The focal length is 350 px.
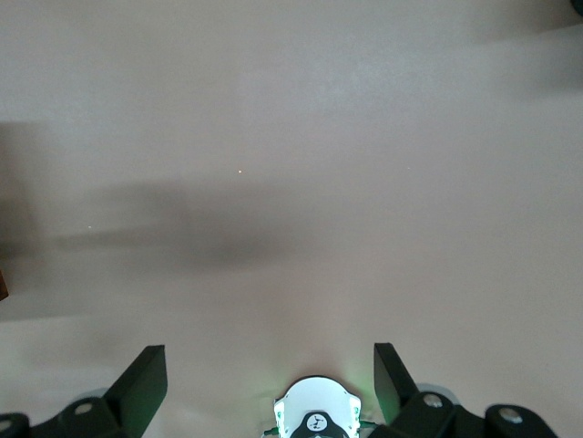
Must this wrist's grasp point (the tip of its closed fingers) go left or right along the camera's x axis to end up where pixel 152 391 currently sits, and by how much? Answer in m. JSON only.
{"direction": "left", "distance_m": 0.044}

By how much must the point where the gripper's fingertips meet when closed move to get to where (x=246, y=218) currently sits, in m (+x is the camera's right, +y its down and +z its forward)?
(-0.079, -0.063, 0.503)

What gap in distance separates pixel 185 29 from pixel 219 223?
1.103 ft

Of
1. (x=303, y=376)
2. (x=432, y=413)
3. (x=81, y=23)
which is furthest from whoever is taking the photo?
(x=303, y=376)

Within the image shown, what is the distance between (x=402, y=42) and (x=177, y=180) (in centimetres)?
45.7

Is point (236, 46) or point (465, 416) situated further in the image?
point (236, 46)

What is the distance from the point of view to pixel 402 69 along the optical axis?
0.587 m

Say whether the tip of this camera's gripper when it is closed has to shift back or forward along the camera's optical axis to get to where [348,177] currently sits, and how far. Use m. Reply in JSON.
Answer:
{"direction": "forward", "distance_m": 0.475}

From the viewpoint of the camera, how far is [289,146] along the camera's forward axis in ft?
2.060

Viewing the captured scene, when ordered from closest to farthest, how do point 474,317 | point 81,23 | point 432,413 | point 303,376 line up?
point 432,413 < point 81,23 < point 474,317 < point 303,376

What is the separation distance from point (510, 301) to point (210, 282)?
1.959ft

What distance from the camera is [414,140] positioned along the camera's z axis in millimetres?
618

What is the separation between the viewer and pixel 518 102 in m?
0.595

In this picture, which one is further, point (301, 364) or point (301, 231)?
point (301, 364)

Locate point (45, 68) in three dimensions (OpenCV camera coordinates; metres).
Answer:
(-0.431, -0.262, 0.604)

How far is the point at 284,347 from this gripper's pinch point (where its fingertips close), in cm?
61.1

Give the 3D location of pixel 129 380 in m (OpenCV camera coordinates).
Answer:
(-0.057, 0.055, 0.121)

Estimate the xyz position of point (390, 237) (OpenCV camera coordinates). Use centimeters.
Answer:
(18.2, 3.3, 66.7)

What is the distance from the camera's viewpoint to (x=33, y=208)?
67.4 cm

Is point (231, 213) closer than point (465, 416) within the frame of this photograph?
No

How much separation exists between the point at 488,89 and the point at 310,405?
26.25 inches

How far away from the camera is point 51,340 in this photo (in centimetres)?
75.4

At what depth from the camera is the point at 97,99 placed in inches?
24.25

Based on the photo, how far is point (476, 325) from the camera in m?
0.710

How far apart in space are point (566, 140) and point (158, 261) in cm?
77.8

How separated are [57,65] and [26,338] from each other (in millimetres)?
572

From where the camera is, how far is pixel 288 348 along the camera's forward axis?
73.9 centimetres
